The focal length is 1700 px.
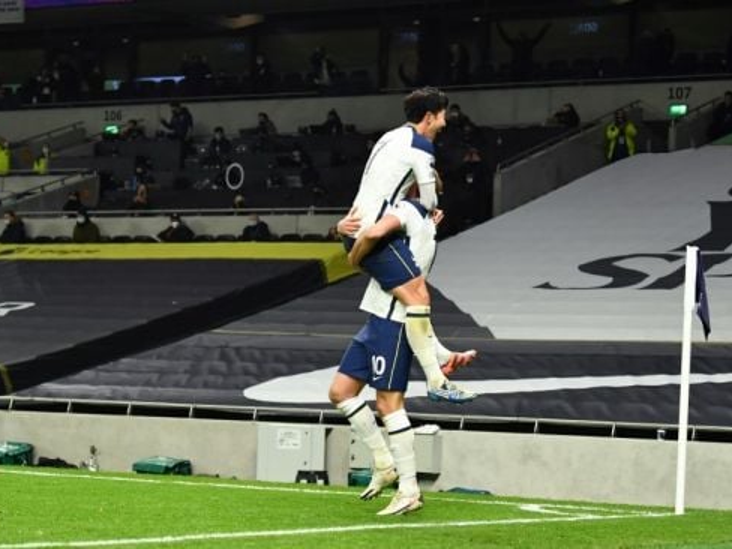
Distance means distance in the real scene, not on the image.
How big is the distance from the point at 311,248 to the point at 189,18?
1595cm

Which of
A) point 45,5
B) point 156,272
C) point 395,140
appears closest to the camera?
point 395,140

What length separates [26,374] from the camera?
64.6 ft

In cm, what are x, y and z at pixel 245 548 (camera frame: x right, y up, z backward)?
(-48, -110, -683)

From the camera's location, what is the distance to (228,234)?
2915 cm

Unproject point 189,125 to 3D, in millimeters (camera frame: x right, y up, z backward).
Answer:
(-3669, 3108, -35545)

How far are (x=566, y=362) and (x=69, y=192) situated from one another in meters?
17.2

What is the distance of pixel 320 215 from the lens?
2858cm

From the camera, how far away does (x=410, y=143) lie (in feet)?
28.0

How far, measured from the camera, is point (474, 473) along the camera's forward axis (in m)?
15.2

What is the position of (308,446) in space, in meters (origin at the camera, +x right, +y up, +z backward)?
(-0.53, -1.58, -15.69)

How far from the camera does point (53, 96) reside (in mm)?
40142

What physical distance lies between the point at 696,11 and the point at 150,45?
14.1m

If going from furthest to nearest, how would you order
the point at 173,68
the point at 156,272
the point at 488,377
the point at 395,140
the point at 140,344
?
1. the point at 173,68
2. the point at 156,272
3. the point at 140,344
4. the point at 488,377
5. the point at 395,140

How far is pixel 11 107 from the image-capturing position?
40199 millimetres

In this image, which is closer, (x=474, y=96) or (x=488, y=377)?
(x=488, y=377)

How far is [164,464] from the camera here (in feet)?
50.9

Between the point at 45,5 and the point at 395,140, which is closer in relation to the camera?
the point at 395,140

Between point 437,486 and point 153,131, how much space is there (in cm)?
2397

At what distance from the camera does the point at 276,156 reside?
32008 mm

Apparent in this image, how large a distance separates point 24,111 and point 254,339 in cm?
2043

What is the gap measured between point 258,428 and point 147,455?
138 cm

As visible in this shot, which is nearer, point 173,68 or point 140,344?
point 140,344
